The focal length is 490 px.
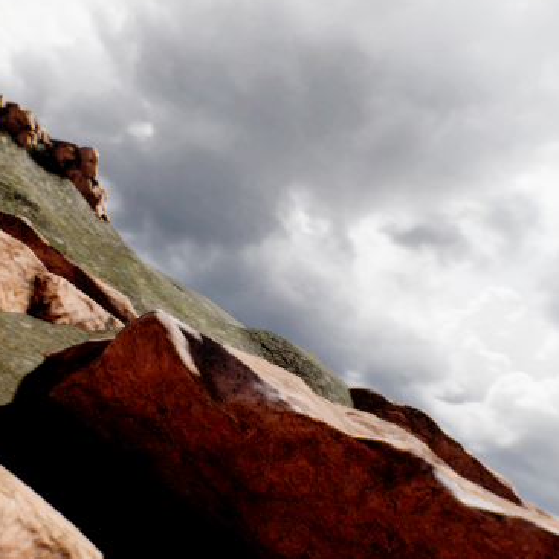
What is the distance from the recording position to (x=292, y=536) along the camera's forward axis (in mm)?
15879

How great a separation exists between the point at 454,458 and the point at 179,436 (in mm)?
47743

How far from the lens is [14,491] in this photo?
10.6m

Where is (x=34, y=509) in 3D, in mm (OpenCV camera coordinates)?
(-5437, 5103, 10387)

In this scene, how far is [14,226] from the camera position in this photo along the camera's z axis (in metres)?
35.2

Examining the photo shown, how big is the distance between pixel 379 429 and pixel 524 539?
483 inches

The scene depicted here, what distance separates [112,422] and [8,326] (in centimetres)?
930

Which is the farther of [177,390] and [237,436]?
[177,390]

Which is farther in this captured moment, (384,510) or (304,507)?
(304,507)

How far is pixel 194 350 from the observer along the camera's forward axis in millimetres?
18904

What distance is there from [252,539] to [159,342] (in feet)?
25.2

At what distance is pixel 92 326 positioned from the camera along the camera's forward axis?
31.1 metres

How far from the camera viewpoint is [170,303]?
54135mm

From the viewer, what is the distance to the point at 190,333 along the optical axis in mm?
19400

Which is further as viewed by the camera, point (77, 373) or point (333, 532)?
point (77, 373)

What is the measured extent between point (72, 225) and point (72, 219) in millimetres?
3196

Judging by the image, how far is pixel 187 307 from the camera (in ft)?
196

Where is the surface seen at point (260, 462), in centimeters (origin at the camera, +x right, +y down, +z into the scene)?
(-67, 610, 1597)

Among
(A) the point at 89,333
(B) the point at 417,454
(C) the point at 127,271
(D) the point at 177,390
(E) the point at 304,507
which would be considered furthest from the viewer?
(C) the point at 127,271

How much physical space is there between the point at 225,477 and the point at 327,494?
3980mm

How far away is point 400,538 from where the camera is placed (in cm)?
1416

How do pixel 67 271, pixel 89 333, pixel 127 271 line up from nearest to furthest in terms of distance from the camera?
pixel 89 333
pixel 67 271
pixel 127 271

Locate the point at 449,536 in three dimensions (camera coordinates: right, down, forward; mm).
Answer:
(4580, 7017, 13208)
